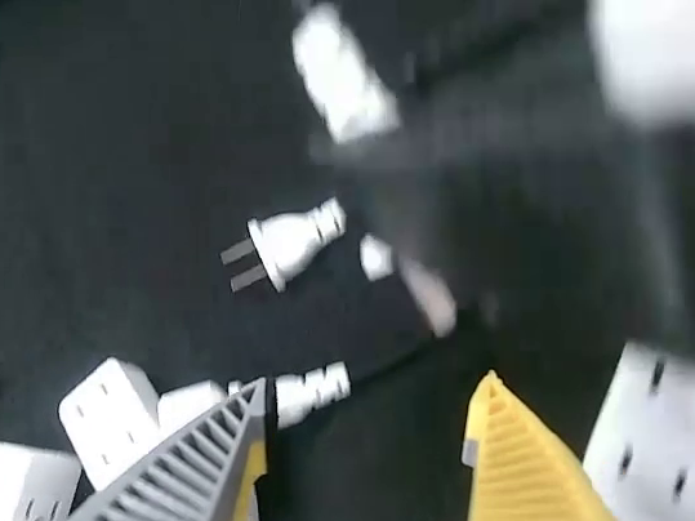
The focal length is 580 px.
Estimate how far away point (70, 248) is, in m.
0.277
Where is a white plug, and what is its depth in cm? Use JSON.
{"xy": [285, 241], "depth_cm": 22.2}
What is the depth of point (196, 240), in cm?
25.1
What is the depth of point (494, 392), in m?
0.120
